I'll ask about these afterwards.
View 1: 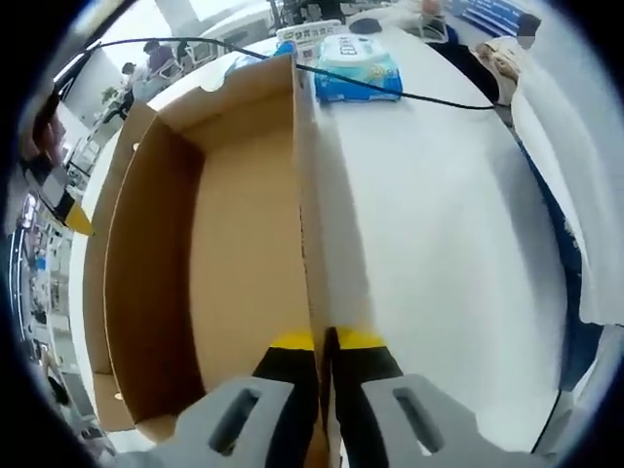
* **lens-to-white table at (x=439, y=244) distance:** 0.15 metres
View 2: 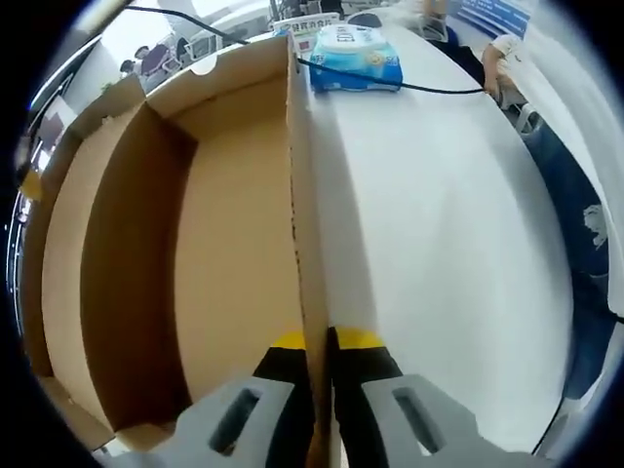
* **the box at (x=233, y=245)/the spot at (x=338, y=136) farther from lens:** the spot at (x=338, y=136)
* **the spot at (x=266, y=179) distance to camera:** 0.16 metres
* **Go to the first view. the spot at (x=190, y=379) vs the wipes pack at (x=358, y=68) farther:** the wipes pack at (x=358, y=68)
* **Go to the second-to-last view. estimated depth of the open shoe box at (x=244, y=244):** 0.17 metres
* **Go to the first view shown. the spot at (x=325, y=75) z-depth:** 0.17 metres
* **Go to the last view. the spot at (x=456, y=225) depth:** 0.13 metres
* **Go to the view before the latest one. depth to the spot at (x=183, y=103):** 0.13 metres
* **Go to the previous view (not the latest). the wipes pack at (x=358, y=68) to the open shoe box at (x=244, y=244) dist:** 0.21 metres
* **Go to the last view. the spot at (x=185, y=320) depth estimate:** 0.13 metres
